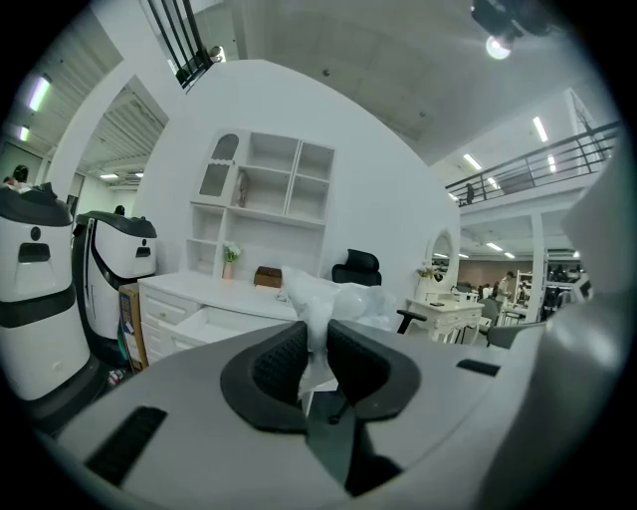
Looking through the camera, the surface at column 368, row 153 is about 1324 mm away.
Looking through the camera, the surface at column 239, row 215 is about 1083 mm away.
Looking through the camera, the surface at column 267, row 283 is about 987 mm away.
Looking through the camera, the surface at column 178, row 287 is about 571 mm away.
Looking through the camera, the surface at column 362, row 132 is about 1316 mm away.
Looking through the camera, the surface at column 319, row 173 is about 1206 mm away.
